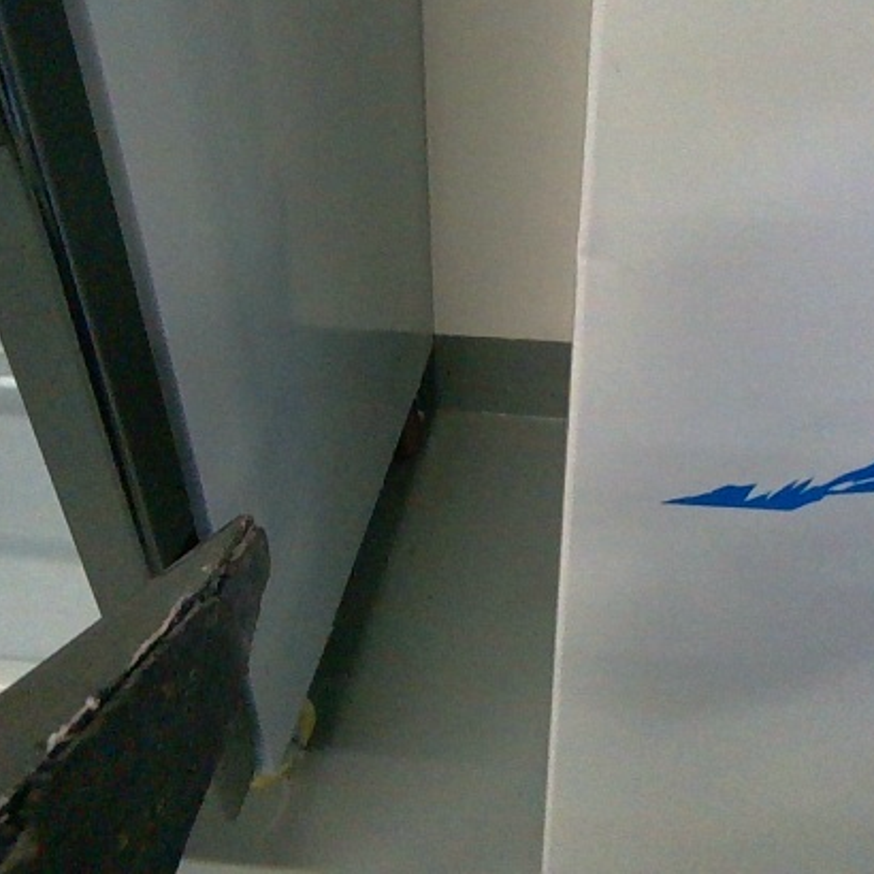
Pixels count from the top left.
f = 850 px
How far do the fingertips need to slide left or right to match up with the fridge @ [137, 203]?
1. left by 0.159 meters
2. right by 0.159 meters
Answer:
1.
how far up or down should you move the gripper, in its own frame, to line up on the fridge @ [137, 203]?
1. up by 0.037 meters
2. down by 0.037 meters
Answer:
2.
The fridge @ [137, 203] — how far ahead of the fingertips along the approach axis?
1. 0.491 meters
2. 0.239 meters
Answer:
2.
